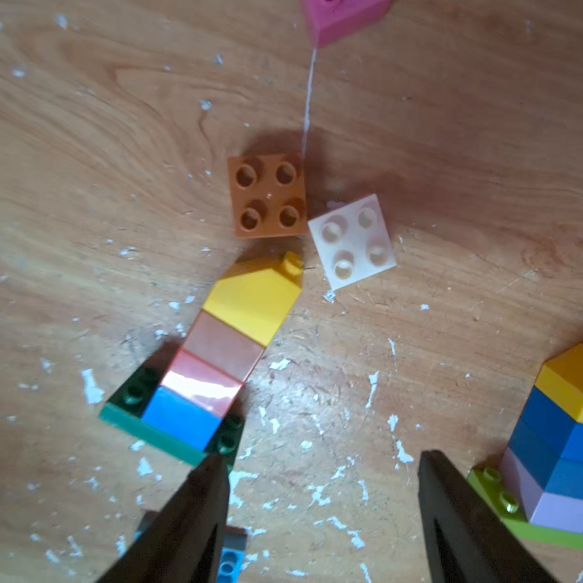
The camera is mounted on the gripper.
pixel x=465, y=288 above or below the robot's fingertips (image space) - above
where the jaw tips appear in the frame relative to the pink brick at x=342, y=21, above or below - below
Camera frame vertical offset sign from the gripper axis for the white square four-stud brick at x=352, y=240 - up
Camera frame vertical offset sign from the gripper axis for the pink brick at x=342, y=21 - up
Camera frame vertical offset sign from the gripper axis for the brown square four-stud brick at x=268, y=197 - up
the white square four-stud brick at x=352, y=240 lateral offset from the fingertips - right: 0.012 m
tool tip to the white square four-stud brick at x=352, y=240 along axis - 0.074 m
